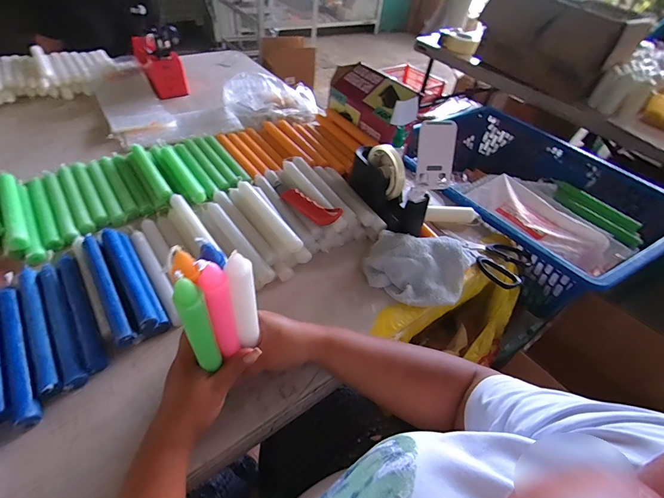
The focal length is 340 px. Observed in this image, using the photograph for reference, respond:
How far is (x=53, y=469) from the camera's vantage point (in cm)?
33.6

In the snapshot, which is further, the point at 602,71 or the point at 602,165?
the point at 602,71

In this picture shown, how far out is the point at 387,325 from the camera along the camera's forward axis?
48.1 cm

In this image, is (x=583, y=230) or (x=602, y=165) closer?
(x=583, y=230)

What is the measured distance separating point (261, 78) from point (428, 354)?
2.518 ft

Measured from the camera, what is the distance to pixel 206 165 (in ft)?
2.268

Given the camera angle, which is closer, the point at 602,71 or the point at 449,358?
the point at 449,358

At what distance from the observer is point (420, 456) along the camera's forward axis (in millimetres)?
270

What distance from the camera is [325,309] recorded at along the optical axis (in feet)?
1.682

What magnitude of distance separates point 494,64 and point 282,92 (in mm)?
1065

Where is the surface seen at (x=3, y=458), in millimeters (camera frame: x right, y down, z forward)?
(-320, 204, 333)

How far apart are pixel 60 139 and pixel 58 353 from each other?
0.599 metres

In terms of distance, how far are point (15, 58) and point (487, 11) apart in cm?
159.7

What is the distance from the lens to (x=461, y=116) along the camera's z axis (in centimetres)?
109.1

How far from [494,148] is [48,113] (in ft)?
3.916

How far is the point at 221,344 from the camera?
1.067 feet

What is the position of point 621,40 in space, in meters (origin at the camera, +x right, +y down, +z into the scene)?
(0.963, -0.693, 1.137)

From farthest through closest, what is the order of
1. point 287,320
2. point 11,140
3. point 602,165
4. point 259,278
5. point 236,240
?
1. point 602,165
2. point 11,140
3. point 236,240
4. point 259,278
5. point 287,320

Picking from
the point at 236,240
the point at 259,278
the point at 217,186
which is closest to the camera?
the point at 259,278

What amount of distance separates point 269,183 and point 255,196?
61 millimetres

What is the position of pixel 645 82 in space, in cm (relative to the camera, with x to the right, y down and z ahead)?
(103.2, -54.8, 112.5)

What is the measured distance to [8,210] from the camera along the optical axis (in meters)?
0.528

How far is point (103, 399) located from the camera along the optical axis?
0.378 meters
